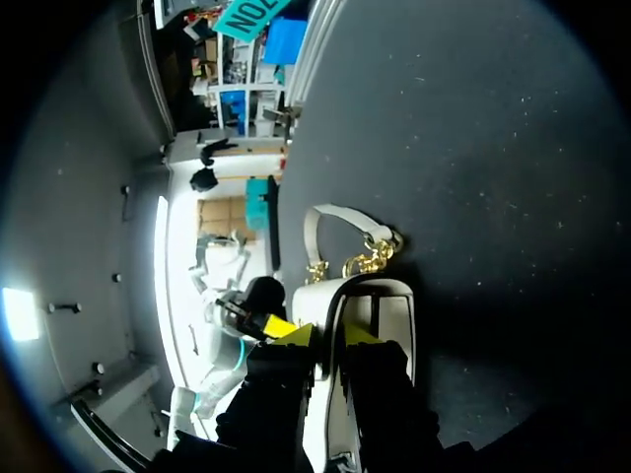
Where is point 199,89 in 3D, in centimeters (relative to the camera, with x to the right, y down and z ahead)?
(-163.5, -200.5, 173.5)

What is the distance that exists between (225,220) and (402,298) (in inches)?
133.85

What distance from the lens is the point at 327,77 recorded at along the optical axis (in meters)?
0.219

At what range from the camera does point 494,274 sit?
64 millimetres

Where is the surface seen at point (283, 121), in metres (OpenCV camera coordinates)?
(-0.440, -1.250, 1.818)

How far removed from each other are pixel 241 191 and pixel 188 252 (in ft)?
4.368

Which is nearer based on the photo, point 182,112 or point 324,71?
point 324,71

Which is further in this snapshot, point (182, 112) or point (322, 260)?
point (182, 112)

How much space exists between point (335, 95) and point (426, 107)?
161mm

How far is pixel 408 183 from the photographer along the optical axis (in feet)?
0.373

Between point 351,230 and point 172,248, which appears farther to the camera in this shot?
point 172,248

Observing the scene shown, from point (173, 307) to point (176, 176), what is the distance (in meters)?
2.278

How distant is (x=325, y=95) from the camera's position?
0.232 meters

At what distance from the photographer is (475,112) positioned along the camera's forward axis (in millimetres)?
60

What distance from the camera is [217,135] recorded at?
2.976 metres

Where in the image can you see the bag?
(379, 315)

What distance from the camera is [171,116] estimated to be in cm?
236.1

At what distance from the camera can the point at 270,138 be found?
10.551ft

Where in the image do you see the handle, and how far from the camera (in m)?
(355, 218), 0.164 m
